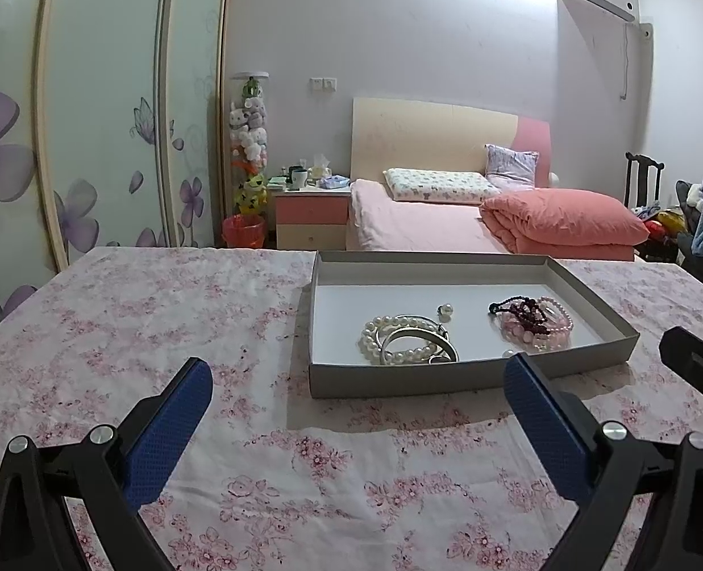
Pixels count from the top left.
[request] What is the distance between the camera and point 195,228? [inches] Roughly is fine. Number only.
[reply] 71
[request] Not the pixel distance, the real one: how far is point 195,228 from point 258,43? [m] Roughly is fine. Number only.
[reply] 1.27
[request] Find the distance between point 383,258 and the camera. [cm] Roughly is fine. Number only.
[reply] 43
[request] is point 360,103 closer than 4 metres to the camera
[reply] Yes.
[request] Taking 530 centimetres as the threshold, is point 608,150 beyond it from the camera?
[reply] No.
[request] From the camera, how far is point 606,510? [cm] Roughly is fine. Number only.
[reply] 4
